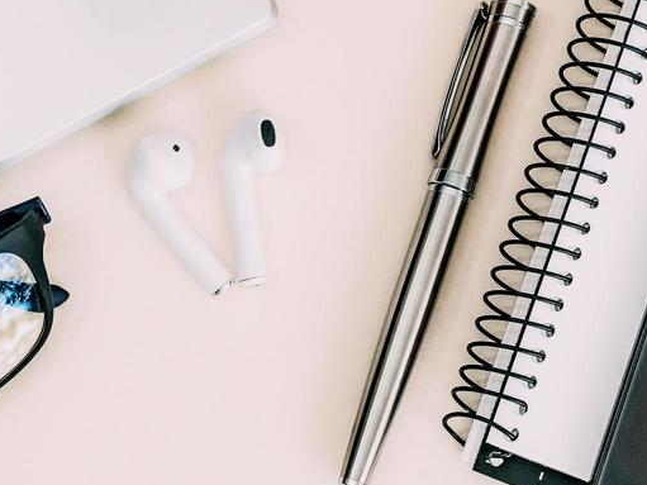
> How long is the white earbud @ (242, 195) in reality? Report lengths in centimeters.
4.3
> Please give distance of the white earbud @ (242, 195) from the silver pen @ (437, 215). Report lengths in centimeters.
4.8
